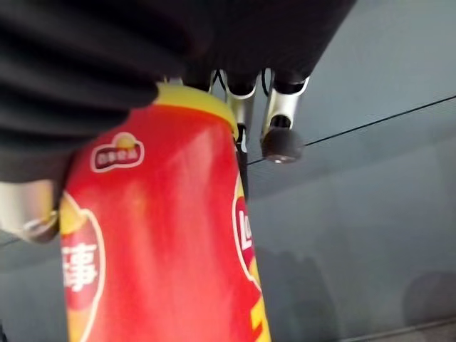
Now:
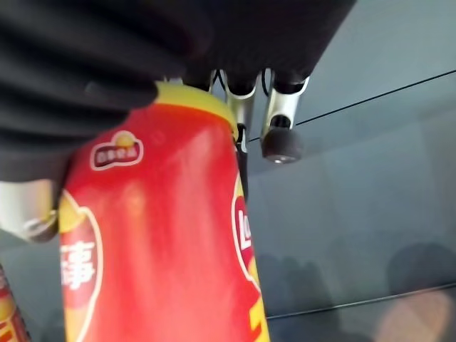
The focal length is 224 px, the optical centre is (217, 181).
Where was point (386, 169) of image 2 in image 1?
[398, 194]
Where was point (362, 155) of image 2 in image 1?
[372, 179]
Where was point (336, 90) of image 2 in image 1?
[342, 112]
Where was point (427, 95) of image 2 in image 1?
[438, 117]
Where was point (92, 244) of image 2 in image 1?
moved
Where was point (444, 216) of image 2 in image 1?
out of view
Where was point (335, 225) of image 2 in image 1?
[346, 253]
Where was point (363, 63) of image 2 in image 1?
[369, 84]
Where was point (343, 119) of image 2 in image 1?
[350, 141]
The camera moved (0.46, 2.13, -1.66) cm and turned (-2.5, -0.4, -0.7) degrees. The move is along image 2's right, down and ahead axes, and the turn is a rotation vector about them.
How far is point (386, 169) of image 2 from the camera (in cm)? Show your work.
In image 1: (398, 194)
Lens distortion: small
With the camera's turn undone = (398, 194) rotated by (2.5, 0.4, 0.7) degrees = (400, 186)
Shift in y = 186 - 169 = 17 px
Pixels from centre = 186 - 181 = 5 px
Depth = (focal length × move down - pixels from centre × move ahead) / shift = (224 × 2.13 - 5 × (-1.66)) / 17 = (477.12 - (-8.3)) / 17 = 485.42 / 17 = 28.6 cm
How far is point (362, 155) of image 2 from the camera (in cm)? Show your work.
In image 1: (372, 179)
Lens distortion: small
With the camera's turn undone = (372, 179) rotated by (2.5, 0.4, 0.7) degrees = (375, 171)
Shift in y = 171 - 155 = 16 px
Pixels from centre = 171 - 181 = -10 px
Depth = (focal length × move down - pixels from centre × move ahead) / shift = (224 × 2.13 - (-10) × (-1.66)) / 16 = (477.12 - 16.6) / 16 = 460.52 / 16 = 28.8 cm
